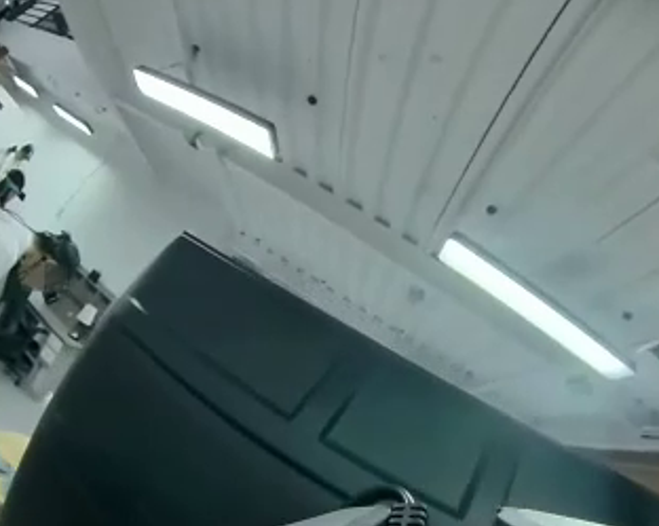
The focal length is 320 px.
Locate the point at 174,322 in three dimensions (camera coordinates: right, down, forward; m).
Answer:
(-0.152, 0.050, 0.320)

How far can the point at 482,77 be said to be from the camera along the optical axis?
1.177m

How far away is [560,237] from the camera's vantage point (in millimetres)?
1408

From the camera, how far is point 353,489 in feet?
0.657

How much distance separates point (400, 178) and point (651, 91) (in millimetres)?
1402

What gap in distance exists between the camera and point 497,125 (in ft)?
4.208

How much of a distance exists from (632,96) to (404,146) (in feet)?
3.750

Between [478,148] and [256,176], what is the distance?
1.988 m

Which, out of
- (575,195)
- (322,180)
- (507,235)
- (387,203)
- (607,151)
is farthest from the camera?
(322,180)

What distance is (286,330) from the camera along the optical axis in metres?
0.299

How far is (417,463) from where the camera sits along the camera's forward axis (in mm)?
207

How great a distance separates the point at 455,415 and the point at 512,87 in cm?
134.6

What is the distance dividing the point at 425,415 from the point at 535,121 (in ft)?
4.484

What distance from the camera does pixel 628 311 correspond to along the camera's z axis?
131.6 cm

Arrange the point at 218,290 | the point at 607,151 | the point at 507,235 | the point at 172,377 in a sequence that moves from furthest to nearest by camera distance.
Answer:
the point at 507,235, the point at 607,151, the point at 218,290, the point at 172,377

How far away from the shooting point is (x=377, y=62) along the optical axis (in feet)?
4.869

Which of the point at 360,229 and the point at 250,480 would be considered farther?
the point at 360,229

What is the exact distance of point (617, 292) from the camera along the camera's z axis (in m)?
1.313

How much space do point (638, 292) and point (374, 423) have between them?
1.841 metres

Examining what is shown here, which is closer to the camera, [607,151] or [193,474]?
[193,474]

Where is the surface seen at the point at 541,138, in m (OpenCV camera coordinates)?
(0.822, -0.576, 1.160)

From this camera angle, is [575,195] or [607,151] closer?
[607,151]

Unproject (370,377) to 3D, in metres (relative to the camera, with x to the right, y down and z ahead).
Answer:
(0.031, 0.095, 0.263)
